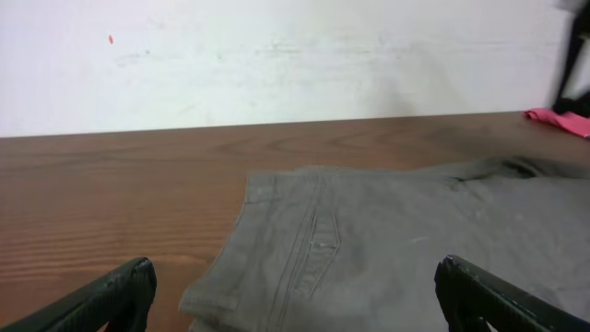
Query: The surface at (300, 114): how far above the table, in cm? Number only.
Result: 1.7
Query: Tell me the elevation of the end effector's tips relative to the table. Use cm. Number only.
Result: 17.0
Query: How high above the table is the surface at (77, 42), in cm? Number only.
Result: 16.0
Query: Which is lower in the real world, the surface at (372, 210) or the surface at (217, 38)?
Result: surface at (372, 210)
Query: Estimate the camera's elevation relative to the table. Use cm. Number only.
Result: 24.8
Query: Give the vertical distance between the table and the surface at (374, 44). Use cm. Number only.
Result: 15.1
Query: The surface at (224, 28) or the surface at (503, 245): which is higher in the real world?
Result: surface at (224, 28)
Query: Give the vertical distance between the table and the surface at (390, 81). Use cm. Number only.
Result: 7.9
